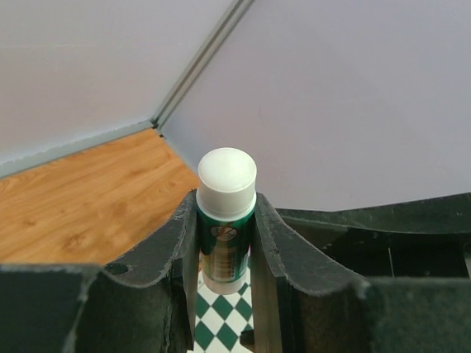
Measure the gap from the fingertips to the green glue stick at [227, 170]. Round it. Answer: I estimate 0.05m.
